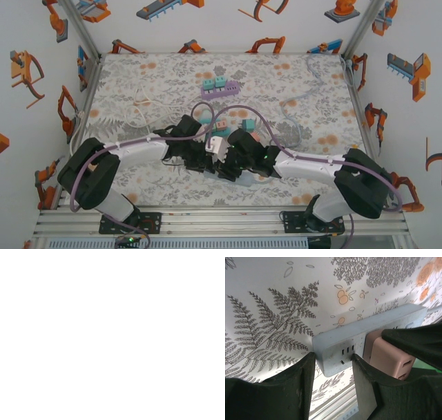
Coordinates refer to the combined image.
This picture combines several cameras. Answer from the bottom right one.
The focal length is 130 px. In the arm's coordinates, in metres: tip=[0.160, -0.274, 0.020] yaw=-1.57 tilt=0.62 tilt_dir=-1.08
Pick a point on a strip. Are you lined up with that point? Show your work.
Strip: pixel (333, 348)
Where the gripper would land if it went straight down: (333, 355)
Gap right in the image ≈ -0.006 m
Gap up in the image ≈ 0.019 m
Image right, in the arm's axes = (cos(yaw), sin(yaw)) = (cos(-1.57), sin(-1.57)) = (0.001, -1.000)
Image up, in the arm's axes = (-sin(yaw), cos(yaw)) = (1.000, 0.001)
Move = gap right · image right + gap up · image up = -0.006 · (0.001, -1.000) + 0.019 · (1.000, 0.001) = (0.019, 0.006) m
Goal = tip + move = (0.160, -0.274) + (0.019, 0.006) = (0.179, -0.268) m
Distance to move = √(0.019² + 0.006²) = 0.01992 m
Lined up (within 0.02 m)? 0.01992 < 0.02, so yes
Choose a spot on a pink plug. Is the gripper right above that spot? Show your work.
Pink plug: pixel (391, 358)
Where the gripper would land if it went straight down: (333, 355)
Gap right in the image ≈ 0.032 m
Gap up in the image ≈ 0.017 m (as if seen from straight overhead; perspective puts the point's pixel below the landing spot)
Image right, in the arm's axes = (cos(yaw), sin(yaw)) = (cos(-1.57), sin(-1.57)) = (0.001, -1.000)
Image up, in the arm's axes = (-sin(yaw), cos(yaw)) = (1.000, 0.001)
Move = gap right · image right + gap up · image up = 0.032 · (0.001, -1.000) + 0.017 · (1.000, 0.001) = (0.017, -0.032) m
Goal = tip + move = (0.160, -0.274) + (0.017, -0.032) = (0.177, -0.306) m
Distance to move = √(0.017² + (-0.032)²) = 0.036 m
Lined up (within 0.02 m)? 0.036 ≥ 0.02, so no
